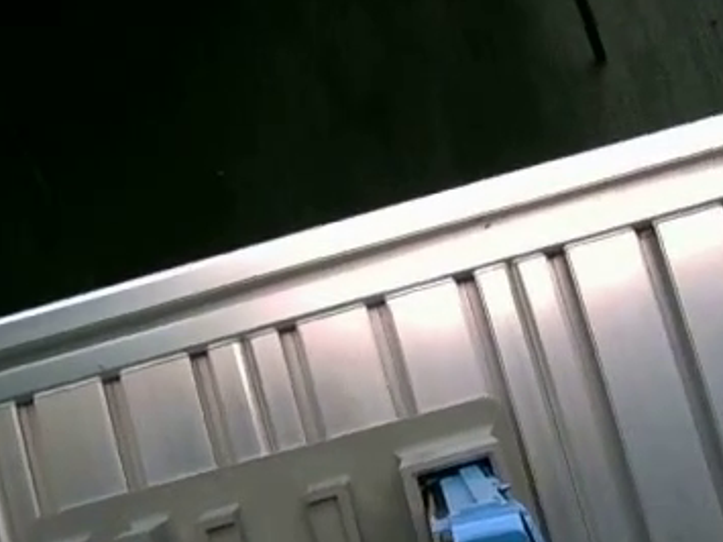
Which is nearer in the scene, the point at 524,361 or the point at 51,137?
the point at 524,361

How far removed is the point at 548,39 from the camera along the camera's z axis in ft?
3.811

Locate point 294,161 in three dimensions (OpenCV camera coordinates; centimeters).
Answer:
(-9.6, -15.6, 116.8)

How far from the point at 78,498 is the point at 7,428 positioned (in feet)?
0.141

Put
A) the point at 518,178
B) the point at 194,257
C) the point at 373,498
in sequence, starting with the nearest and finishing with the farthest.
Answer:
1. the point at 373,498
2. the point at 518,178
3. the point at 194,257

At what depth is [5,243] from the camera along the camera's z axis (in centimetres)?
119.6

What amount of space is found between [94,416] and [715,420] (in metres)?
0.262

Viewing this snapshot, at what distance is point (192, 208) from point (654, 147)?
0.908 metres

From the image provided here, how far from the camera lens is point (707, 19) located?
3.751ft

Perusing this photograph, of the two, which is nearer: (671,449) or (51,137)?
(671,449)

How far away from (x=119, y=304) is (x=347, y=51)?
35.73 inches

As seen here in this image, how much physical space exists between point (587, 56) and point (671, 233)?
2.902 ft

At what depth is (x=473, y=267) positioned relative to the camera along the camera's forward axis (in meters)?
0.343

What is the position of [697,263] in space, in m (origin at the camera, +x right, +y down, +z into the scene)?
(0.143, -0.003, 0.337)

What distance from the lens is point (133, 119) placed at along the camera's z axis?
1204 mm

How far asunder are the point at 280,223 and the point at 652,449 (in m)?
0.871

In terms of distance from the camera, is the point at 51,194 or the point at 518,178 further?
the point at 51,194

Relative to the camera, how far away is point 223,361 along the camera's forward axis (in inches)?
13.54

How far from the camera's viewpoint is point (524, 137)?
1.138 metres

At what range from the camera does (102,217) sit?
46.68 inches

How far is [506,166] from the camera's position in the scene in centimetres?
113.4

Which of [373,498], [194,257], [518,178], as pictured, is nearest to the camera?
[373,498]

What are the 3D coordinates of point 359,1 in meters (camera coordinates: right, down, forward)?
(-0.002, -0.396, 1.196)
